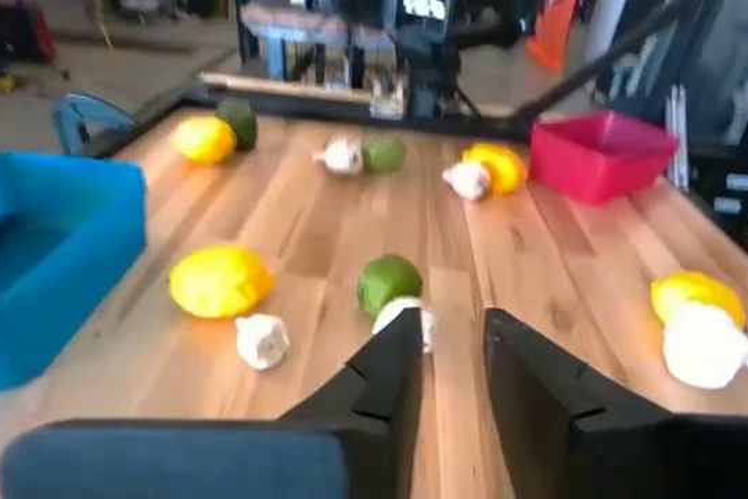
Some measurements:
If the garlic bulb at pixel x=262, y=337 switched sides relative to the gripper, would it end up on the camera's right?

yes

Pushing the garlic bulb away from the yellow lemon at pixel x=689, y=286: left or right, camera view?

left

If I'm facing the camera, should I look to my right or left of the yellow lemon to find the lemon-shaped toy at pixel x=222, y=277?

right

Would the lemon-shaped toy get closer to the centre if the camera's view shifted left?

yes

